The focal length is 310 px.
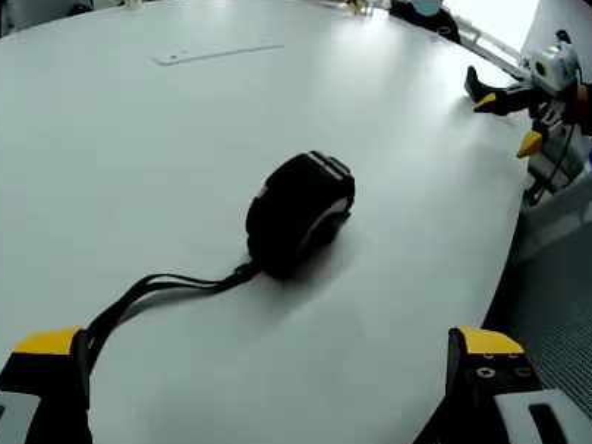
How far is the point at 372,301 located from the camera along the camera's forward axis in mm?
258

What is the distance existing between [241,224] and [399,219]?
0.17 meters

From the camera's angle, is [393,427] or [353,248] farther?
[353,248]

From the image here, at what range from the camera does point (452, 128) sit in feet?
1.78

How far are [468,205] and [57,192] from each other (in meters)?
0.50

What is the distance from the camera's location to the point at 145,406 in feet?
0.53

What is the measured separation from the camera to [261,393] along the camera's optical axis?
0.19 m

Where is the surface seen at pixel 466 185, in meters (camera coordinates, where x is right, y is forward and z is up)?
(0.257, 0.414, 0.049)

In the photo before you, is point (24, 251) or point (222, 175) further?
point (222, 175)

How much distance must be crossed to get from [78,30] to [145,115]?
1.825 ft

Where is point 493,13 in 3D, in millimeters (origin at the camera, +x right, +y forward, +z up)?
(3246, 3358, 3160)

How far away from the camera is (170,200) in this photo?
0.28 metres

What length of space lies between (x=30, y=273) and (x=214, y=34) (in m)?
0.66

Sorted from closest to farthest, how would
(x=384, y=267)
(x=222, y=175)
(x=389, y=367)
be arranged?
(x=389, y=367) → (x=384, y=267) → (x=222, y=175)

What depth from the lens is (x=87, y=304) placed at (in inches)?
7.59

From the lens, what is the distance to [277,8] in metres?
0.97

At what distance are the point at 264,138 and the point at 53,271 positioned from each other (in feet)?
0.92

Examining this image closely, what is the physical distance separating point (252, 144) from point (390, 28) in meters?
1.26

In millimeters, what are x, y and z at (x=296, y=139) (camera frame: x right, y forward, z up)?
(1, 386, 104)

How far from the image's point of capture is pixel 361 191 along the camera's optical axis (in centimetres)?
34.9

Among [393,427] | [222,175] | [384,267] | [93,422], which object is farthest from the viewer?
[222,175]

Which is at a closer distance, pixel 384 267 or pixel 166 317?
pixel 166 317

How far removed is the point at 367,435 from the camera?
0.598 feet
